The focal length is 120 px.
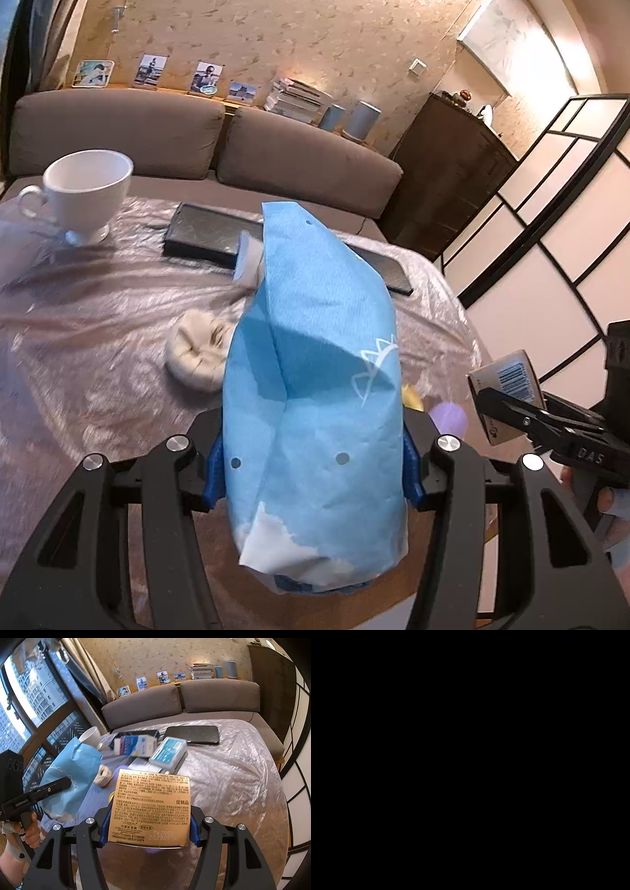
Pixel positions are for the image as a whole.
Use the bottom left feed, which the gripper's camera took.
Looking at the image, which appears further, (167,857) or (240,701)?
(240,701)

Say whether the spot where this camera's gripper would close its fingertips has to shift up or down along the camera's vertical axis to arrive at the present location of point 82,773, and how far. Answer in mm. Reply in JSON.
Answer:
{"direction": "up", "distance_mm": 30}

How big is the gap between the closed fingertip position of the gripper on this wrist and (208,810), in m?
0.105

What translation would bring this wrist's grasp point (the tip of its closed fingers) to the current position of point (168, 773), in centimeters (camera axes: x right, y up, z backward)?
(3.5, 2.9, -9.6)

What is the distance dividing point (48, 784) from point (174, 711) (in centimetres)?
126.9

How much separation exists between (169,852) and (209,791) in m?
0.121

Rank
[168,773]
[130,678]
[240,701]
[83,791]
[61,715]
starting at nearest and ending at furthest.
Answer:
[83,791]
[168,773]
[240,701]
[61,715]
[130,678]

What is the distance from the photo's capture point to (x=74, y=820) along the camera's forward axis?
244mm

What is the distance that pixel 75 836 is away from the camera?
0.060 m

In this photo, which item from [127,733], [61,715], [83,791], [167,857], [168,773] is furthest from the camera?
[61,715]

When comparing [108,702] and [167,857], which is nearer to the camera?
[167,857]

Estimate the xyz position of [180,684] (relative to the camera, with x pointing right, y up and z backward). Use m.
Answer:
(0.311, 0.880, -0.970)

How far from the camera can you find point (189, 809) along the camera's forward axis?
0.270 feet

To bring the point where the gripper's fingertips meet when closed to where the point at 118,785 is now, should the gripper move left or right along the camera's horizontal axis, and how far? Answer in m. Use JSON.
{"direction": "left", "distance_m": 0.024}

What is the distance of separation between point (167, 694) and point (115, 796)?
1.242 metres

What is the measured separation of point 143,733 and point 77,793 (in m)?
0.247

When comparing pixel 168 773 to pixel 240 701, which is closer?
pixel 168 773

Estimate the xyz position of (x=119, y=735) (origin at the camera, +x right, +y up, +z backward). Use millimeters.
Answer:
(-99, 110, -375)

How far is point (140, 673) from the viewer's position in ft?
3.587

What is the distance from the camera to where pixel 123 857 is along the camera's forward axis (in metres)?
0.161

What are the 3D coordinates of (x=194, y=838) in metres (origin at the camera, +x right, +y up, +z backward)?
(0.031, -0.048, -0.069)

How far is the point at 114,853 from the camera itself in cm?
17.0

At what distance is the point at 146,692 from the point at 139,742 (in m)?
1.105

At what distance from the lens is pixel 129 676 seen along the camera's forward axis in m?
1.140

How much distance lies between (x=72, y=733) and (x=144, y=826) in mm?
1626

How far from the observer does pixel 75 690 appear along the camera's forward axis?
996 mm

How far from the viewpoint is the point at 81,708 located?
1212mm
